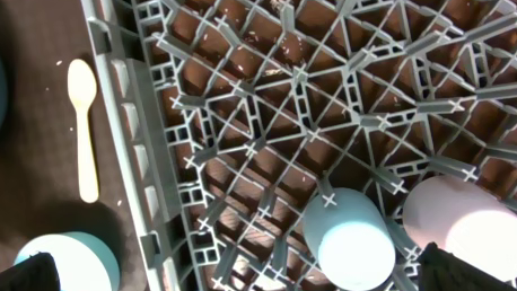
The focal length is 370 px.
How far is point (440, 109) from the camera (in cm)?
30.9
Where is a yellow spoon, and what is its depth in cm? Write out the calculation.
Position in the image: (80, 78)
Endpoints: (81, 60), (84, 201)
Size in the image = sqrt((84 - 81)**2 + (201 - 60)**2) = 141 px
Real size ~ 15.9 cm
Distance from the camera = focal length * real size / size in the image = 370 * 15.9 / 141 = 41.7 cm
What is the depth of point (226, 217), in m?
0.40
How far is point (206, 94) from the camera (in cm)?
38.0
